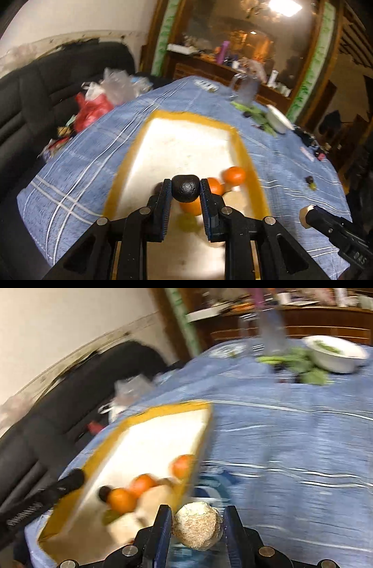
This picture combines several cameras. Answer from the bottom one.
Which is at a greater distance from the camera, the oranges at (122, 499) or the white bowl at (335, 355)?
That would be the white bowl.
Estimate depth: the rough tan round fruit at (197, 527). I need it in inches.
5 inches.
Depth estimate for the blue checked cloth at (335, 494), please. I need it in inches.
7 inches or so.
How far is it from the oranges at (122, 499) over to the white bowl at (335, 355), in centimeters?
About 45 centimeters.
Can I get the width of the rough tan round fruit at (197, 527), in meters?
I'd say 0.03 meters.
